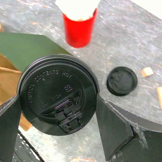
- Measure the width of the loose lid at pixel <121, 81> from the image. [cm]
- About 9.9 centimetres.
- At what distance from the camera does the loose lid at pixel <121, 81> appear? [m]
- 0.481 metres, roughly.
